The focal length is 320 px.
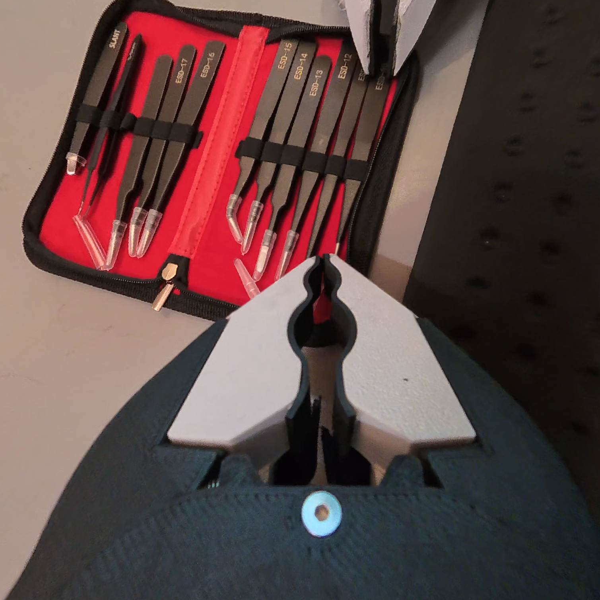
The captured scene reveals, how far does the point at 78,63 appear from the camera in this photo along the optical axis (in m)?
0.206

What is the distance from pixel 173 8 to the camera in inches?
7.21

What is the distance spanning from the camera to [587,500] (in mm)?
111

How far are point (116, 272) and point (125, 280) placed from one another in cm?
1.3

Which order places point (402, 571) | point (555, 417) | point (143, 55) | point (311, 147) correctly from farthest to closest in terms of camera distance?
point (143, 55), point (311, 147), point (555, 417), point (402, 571)

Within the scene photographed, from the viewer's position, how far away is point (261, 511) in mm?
51

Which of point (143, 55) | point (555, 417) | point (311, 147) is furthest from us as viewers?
point (143, 55)

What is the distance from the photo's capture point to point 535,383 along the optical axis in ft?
0.388

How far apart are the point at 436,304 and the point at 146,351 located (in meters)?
0.145

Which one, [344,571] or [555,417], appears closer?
[344,571]

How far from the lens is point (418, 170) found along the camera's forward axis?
15.6cm

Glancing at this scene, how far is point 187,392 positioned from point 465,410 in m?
0.061

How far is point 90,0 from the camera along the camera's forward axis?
211 mm

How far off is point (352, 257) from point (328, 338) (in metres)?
0.041

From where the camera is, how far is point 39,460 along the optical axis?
17.8 centimetres

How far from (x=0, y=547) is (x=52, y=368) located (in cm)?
8.9

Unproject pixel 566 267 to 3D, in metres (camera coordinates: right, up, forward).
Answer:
(0.108, 0.013, 0.120)

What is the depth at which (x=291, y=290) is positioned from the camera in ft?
0.355

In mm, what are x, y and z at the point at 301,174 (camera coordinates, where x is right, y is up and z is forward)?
(2, 65, 162)

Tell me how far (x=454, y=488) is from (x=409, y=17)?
0.576ft

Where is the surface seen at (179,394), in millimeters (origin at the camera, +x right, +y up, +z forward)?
(-27, -21, 76)

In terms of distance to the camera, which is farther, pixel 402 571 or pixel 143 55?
pixel 143 55

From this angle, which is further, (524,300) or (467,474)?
(524,300)
